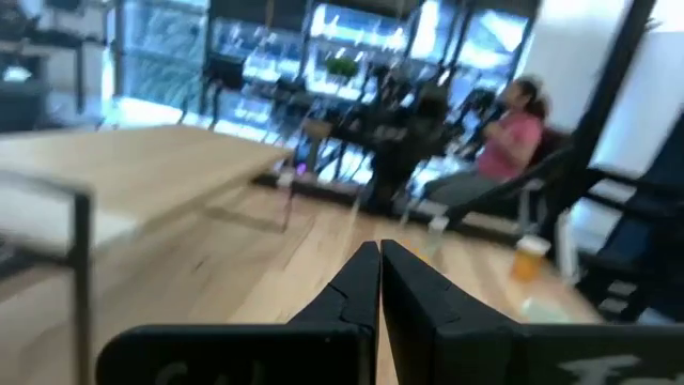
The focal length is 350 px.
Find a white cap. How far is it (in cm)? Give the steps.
Location: (532, 244)
Opposite edges: (520, 240), (548, 249)
Apparent span = √((548 − 520)² + (249 − 240)²) = 29 px
Real span ≈ 4.9 cm
Depth = focal length × real span / apparent span = 350 × 4.9 / 29 = 59.1 cm
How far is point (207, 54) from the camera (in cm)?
398.5
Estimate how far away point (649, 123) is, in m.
3.018
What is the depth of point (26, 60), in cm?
299.3
